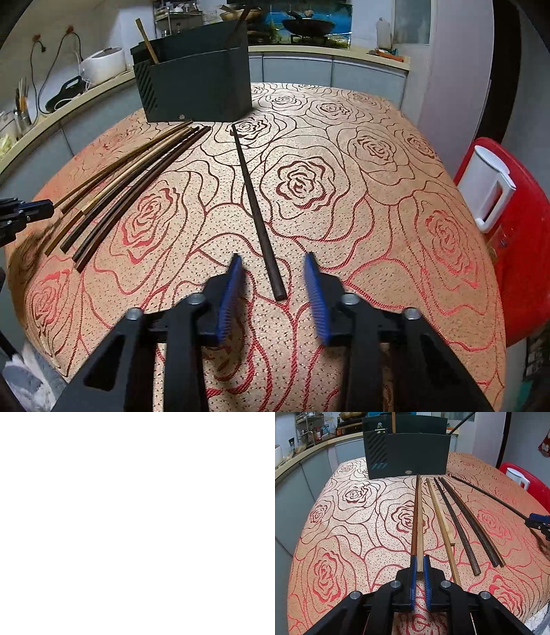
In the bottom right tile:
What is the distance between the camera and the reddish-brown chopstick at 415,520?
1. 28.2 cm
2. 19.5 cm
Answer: 2
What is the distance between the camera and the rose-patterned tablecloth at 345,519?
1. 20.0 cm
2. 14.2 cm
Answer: 1
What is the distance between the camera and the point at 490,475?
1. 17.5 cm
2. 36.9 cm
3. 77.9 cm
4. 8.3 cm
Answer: 2
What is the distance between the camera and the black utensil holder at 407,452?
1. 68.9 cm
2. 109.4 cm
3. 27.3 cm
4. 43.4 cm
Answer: 3
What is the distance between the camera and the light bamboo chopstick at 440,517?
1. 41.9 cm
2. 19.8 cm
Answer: 2
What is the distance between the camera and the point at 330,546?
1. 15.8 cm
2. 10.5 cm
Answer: 1
